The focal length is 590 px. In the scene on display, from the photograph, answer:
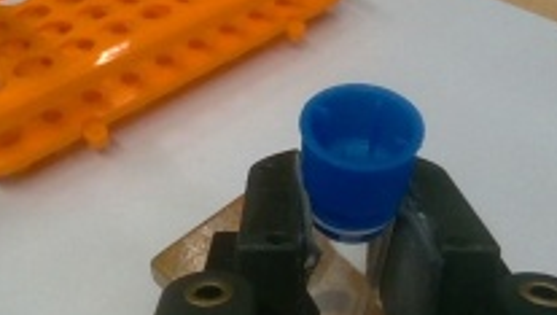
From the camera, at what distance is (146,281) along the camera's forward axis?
0.238 metres

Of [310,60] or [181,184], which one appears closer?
[181,184]

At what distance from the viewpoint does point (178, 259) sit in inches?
5.46

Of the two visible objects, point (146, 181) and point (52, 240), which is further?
point (146, 181)

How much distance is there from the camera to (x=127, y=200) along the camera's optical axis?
10.63 inches

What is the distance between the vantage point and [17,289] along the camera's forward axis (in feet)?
0.774

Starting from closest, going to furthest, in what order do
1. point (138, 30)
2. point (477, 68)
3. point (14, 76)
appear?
1. point (14, 76)
2. point (138, 30)
3. point (477, 68)

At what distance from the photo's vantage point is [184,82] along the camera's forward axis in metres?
0.310

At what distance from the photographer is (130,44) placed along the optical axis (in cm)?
27.9

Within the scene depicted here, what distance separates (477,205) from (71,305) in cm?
17.9

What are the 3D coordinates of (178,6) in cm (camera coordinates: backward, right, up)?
(-30.1, -5.1, 7.7)

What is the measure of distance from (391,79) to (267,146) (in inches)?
3.47

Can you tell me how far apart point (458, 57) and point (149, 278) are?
8.74 inches

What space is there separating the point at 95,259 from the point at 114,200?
34mm

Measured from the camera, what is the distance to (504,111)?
31.1 centimetres

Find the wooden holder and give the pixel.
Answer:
[200,240]

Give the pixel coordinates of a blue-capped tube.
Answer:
[361, 160]

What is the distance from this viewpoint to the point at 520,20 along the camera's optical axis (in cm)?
37.8

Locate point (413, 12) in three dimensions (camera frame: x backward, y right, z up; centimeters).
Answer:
(-38.5, 8.8, 9.5)
